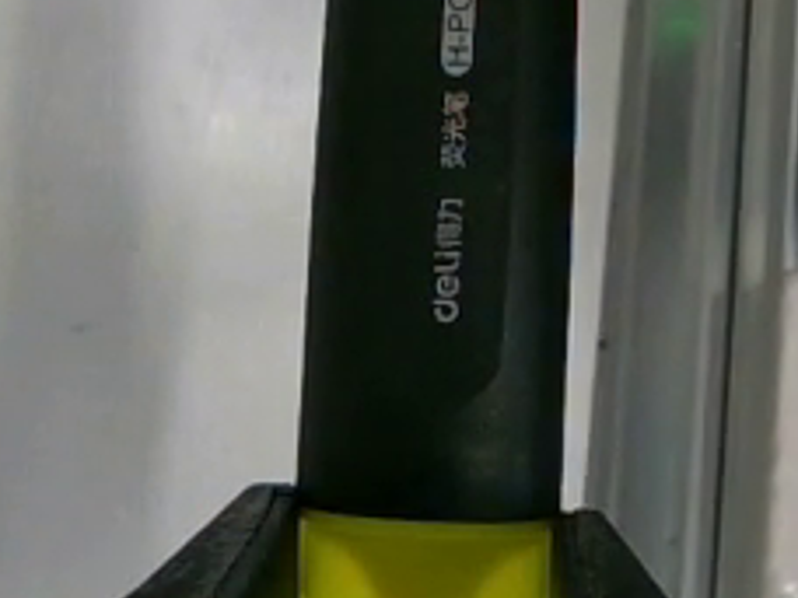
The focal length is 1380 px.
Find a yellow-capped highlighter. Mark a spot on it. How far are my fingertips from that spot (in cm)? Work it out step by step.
Where the fingertips would meet: pixel (419, 530), depth ≈ 14.9 cm
Yellow-capped highlighter: pixel (449, 57), depth ≈ 13.5 cm
Ahead = object depth - fingertip depth = 13.5 - 14.9 = -1.4 cm
Right of the fingertips ≈ 0.3 cm
Down from the fingertips ≈ -4.8 cm
Total distance = √(ahead² + right² + down²) = √((-1.4)² + 0.3² + (-4.8)²) = 5.0 cm
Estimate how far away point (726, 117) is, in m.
0.405
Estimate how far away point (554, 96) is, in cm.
13.8
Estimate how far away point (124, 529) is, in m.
0.284
